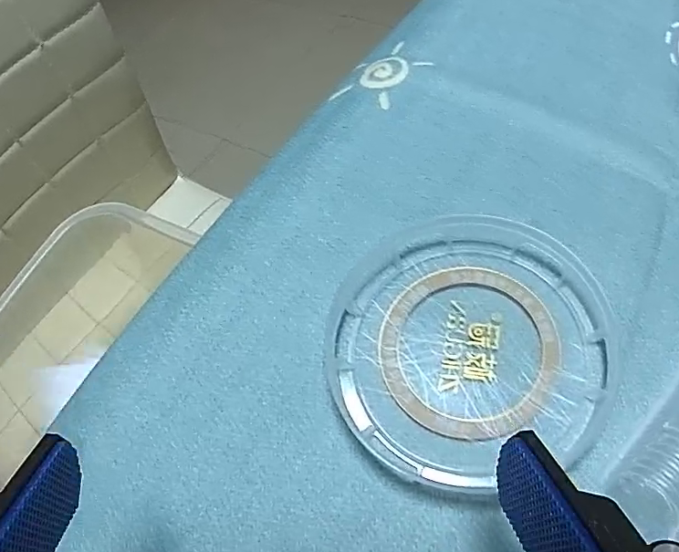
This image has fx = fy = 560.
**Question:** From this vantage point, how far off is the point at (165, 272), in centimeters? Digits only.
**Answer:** 43.5

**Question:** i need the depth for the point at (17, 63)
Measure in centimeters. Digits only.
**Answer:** 39.8

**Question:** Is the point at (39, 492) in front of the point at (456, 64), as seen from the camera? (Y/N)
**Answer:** Y

